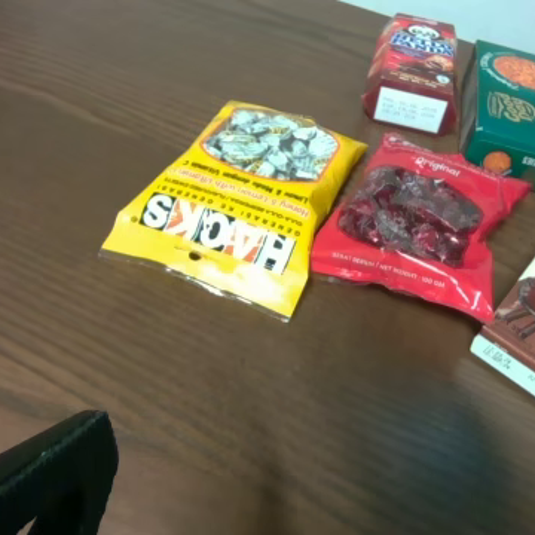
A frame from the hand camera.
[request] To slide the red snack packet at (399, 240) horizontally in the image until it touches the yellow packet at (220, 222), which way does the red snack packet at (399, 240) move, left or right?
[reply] left
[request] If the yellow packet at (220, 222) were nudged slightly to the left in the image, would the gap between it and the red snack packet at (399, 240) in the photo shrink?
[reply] no
